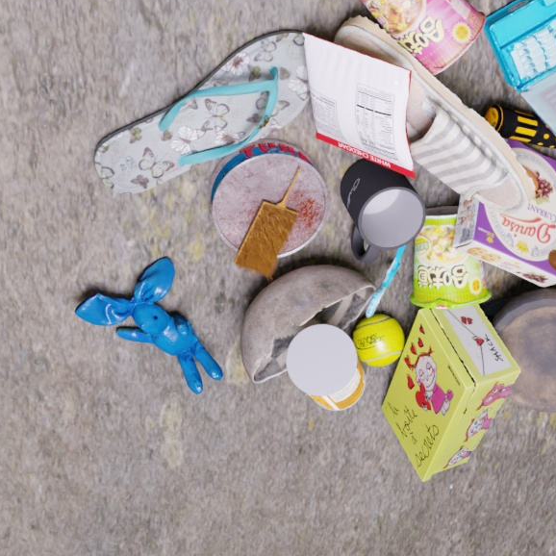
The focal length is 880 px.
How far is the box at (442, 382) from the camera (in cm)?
109.3
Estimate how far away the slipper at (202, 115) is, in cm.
93.1
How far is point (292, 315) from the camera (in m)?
0.986
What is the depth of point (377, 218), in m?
0.973
